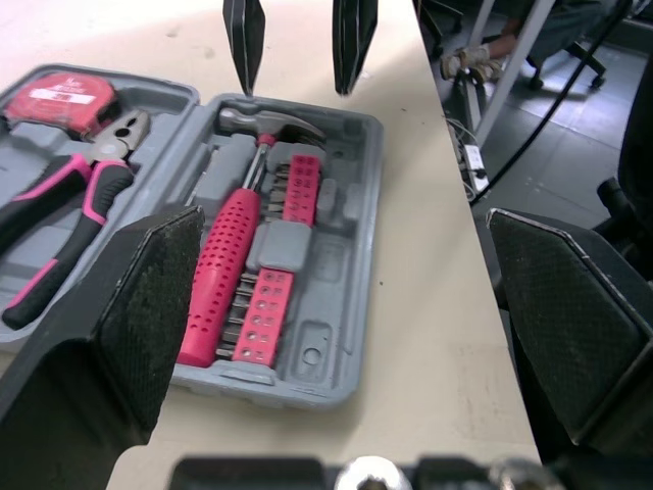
How far into the scene is the case located at (338,306), counting from the camera?
That's 7.2 inches.
Now determine: pixel (464,383) or pixel (546,239), which is farther from the camera?
Pixel (464,383).
Depth reading at pixel (337,141)?
Maybe 10.7 inches.
Say the depth of pixel (476,389).
Maybe 6.5 inches.
Can you tell how far pixel (367,17) is from the camera?
Looks like 7.1 inches.
How far does the camera sit from pixel (204,53)?
14.2 inches or so.
